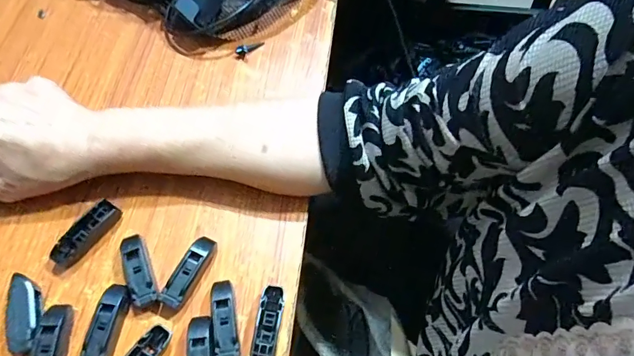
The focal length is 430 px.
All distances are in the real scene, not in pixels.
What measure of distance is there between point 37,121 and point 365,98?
24.3cm

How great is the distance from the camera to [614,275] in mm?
191

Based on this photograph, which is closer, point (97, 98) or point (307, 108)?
point (307, 108)

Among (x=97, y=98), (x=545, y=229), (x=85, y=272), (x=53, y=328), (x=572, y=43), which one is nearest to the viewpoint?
(x=572, y=43)

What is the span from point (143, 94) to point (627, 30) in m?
0.360

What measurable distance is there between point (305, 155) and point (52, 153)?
0.184 m

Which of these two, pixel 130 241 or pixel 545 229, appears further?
pixel 130 241

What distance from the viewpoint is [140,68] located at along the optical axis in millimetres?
409

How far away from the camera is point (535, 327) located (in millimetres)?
237

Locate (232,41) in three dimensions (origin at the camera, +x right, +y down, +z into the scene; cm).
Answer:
(-8.5, -13.6, 42.8)

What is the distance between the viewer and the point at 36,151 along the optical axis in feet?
1.020

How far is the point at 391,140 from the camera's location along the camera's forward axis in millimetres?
302

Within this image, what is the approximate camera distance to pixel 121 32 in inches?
16.82

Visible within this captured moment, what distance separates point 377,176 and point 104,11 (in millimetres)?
332

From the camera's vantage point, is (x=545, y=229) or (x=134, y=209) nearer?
(x=545, y=229)

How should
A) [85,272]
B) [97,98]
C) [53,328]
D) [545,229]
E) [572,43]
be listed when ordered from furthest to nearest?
[97,98], [85,272], [53,328], [545,229], [572,43]

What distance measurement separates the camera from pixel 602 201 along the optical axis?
0.201m

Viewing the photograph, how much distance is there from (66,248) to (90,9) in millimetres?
258

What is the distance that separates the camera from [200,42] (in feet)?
1.385

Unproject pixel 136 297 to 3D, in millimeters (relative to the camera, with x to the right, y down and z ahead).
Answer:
(-126, 84, 300)

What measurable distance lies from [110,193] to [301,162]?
0.159m

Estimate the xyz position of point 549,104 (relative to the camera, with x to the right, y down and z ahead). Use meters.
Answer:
(0.118, -0.037, 0.217)

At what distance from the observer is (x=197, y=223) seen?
0.343m
